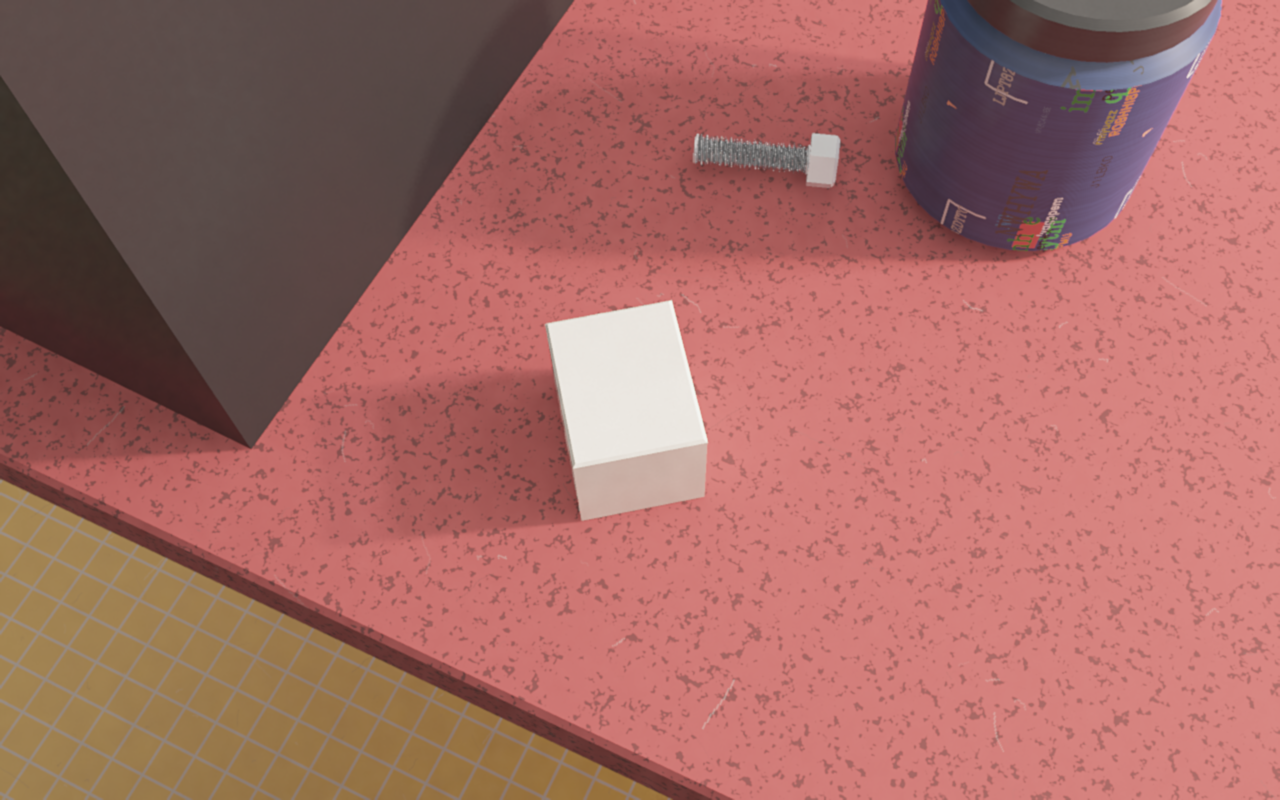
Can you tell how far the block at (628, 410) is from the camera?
The depth of the block at (628, 410) is 34.0 cm.

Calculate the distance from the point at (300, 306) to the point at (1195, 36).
Measured point to point, the point at (300, 306) and the point at (1195, 36) are 25.8 cm apart.

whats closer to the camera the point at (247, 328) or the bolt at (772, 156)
Of the point at (247, 328) and the bolt at (772, 156), the one in front from the camera's view is the point at (247, 328).

